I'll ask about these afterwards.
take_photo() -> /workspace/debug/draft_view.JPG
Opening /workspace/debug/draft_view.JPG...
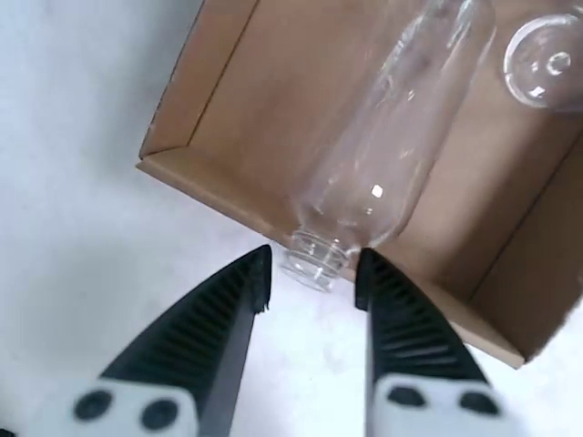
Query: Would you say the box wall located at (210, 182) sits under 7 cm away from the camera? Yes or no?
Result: no
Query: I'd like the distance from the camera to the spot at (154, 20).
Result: 18.3 cm
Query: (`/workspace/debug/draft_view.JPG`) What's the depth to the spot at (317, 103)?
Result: 19.0 cm
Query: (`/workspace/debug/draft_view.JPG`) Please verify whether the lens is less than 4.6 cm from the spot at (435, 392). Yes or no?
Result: no
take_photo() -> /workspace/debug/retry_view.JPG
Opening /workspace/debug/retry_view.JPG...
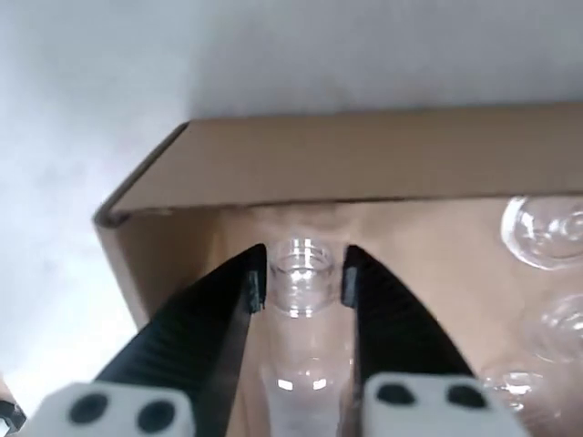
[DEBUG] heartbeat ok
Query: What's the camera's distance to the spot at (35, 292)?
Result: 18.2 cm
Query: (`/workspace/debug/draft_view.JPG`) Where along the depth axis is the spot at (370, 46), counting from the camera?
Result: 18.5 cm
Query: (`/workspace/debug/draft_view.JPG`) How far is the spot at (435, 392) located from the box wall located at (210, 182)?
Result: 11.6 cm
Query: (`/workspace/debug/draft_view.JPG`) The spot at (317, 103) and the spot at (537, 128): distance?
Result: 10.1 cm
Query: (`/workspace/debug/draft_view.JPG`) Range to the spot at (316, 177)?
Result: 18.9 cm
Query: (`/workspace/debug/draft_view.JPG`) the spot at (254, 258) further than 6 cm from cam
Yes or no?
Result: yes
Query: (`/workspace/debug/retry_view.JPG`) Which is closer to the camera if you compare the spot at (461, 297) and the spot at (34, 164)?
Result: the spot at (34, 164)
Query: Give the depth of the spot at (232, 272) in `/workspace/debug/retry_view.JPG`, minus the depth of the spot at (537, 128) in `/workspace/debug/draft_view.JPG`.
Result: -6.2 cm
